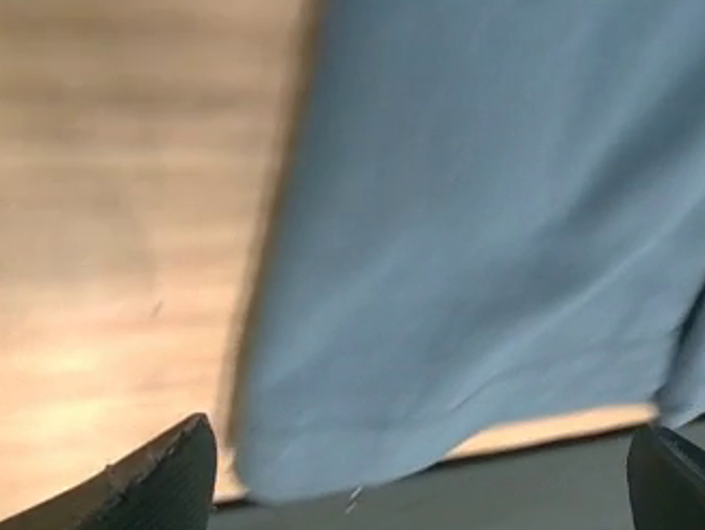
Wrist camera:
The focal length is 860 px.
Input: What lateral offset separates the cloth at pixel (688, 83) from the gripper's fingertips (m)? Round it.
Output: 0.06 m right
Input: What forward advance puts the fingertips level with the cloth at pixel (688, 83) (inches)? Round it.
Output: 3 in
